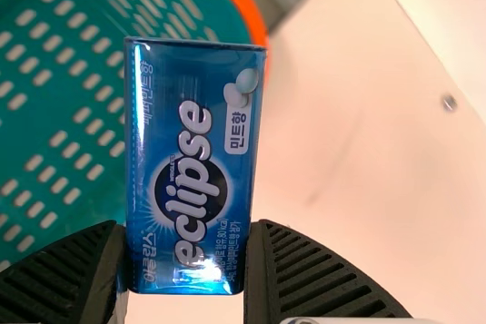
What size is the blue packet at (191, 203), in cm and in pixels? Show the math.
Physical span ~ 7.6 cm
Edges: (190, 293), (195, 42)
Span in the image = sqrt((195 - 190)**2 + (293 - 42)**2) = 251 px
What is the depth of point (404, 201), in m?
0.352
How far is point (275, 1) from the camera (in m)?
0.309
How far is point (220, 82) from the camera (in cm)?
9.7
